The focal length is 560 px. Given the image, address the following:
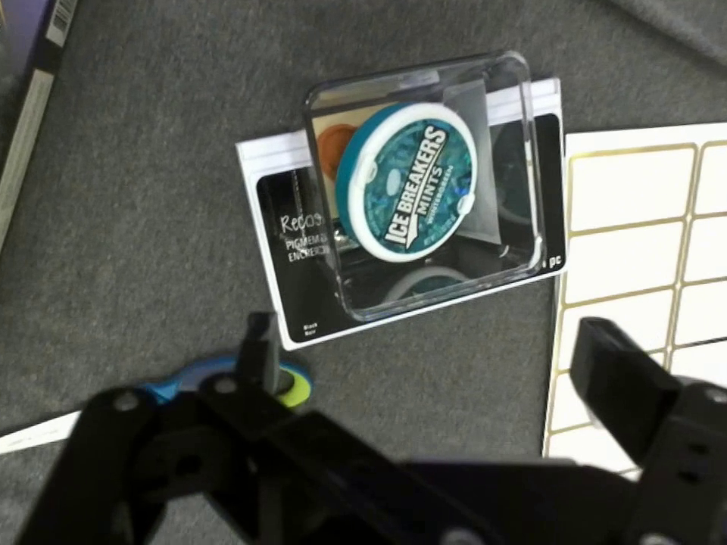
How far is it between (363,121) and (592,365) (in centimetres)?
18.3

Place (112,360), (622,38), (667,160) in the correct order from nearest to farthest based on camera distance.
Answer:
(112,360) → (622,38) → (667,160)

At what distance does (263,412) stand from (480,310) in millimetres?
291

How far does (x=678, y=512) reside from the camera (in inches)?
3.02

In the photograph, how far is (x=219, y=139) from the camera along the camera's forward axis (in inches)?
11.70

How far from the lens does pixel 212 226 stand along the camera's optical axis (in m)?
0.308

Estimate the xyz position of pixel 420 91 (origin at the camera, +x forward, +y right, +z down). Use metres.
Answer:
(0.312, 0.031, -0.100)

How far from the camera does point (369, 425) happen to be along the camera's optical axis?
37.6 cm

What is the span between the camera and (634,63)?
366mm

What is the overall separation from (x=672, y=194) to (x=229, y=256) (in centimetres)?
30.9

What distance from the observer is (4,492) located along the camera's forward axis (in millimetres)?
310

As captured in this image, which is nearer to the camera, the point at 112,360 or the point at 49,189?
the point at 49,189

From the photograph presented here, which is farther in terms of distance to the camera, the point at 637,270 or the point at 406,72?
the point at 637,270

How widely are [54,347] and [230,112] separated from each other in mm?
163

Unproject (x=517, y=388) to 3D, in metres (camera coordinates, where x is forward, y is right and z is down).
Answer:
(0.408, 0.110, 0.084)

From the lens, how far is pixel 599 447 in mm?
448

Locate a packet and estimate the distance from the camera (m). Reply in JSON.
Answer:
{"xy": [302, 288], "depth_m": 0.323}

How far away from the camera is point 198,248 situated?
1.014 ft

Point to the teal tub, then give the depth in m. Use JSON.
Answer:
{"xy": [412, 182], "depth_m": 0.275}
